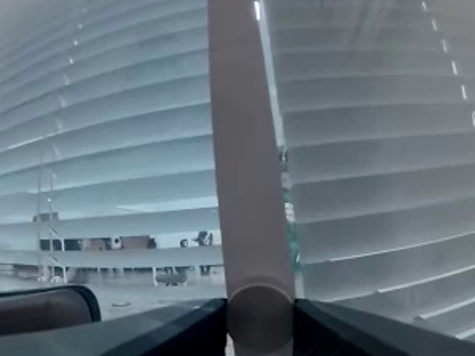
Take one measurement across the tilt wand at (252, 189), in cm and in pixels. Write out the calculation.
Physical size ≈ 2.9 cm
Opposite edges: (218, 193), (281, 186)
Apparent size = √((281 − 218)² + (193 − 186)²) = 63 px
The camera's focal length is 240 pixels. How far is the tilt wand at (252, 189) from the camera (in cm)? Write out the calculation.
Distance = focal length × physical size ÷ apparent size = 240 × 2.9 ÷ 63 = 11.0 cm
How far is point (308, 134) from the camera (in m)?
0.16
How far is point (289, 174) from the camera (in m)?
0.15
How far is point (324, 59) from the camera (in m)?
0.17
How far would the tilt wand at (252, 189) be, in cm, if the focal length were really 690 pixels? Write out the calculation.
Distance = focal length × physical size ÷ apparent size = 690 × 2.9 ÷ 63 = 31.8 cm
